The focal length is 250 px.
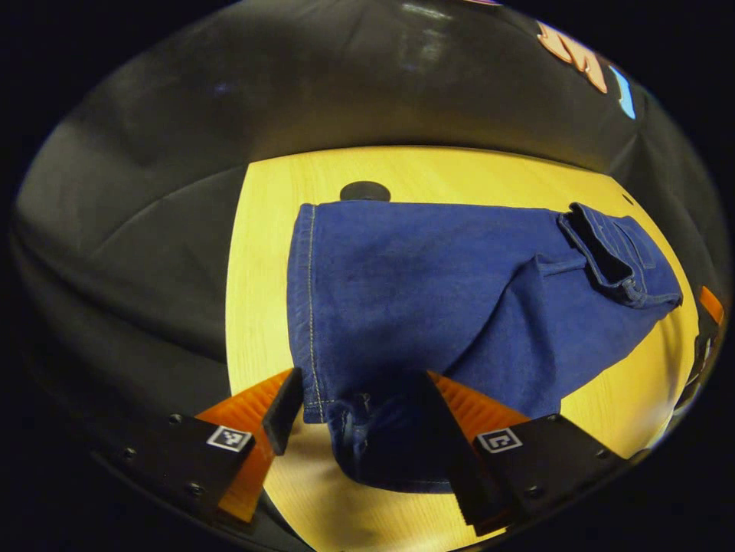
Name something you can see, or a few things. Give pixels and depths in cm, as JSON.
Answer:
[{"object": "cuffs", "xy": [308, 307], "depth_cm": 17.2}]

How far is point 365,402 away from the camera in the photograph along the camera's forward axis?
0.130 m

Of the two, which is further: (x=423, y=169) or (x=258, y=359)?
(x=423, y=169)

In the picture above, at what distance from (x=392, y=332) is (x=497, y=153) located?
0.394 meters

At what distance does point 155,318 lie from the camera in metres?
0.261

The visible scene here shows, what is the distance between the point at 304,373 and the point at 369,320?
6.1 cm

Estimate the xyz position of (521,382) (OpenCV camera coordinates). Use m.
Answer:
(0.115, 0.089, 0.140)

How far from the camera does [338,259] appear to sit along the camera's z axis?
7.71 inches

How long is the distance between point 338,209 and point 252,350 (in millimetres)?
156

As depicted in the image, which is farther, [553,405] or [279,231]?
[279,231]

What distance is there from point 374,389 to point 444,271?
0.116 metres

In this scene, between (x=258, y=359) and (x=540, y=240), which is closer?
(x=258, y=359)

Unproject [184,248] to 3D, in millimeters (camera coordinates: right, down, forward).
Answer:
(-268, -47, 284)

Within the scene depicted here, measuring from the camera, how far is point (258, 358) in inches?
6.06

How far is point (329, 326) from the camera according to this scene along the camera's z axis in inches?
6.49

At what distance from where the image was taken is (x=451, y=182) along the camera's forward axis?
267 millimetres

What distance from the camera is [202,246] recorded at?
0.287 m

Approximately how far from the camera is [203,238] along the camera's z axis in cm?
28.8
